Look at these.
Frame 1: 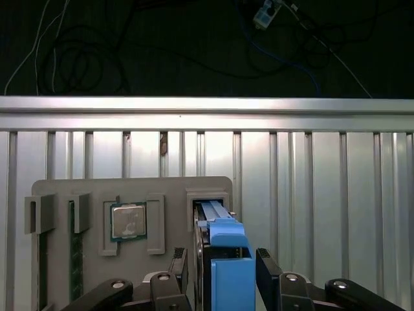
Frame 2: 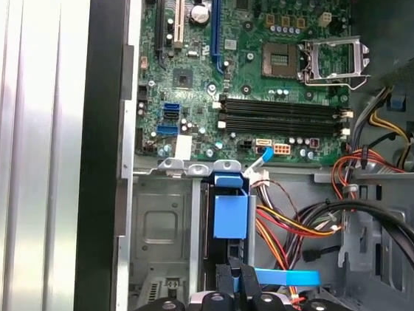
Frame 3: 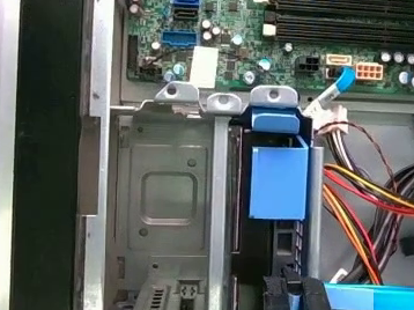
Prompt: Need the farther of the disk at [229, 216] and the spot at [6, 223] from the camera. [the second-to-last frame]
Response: the spot at [6, 223]

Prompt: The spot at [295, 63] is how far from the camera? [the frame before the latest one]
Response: 0.347 meters

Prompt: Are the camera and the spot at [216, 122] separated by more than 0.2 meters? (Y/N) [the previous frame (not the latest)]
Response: Y

